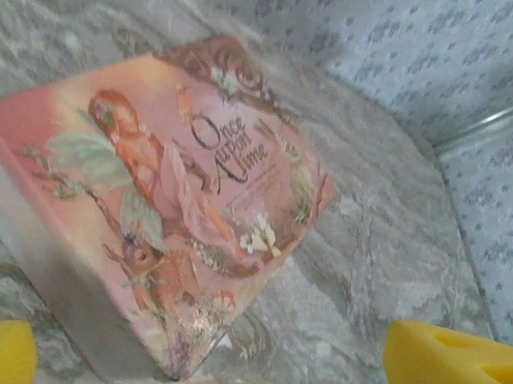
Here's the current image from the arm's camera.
Q1. does the tool need to go right to center on the pink illustrated box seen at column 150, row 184
A1. no

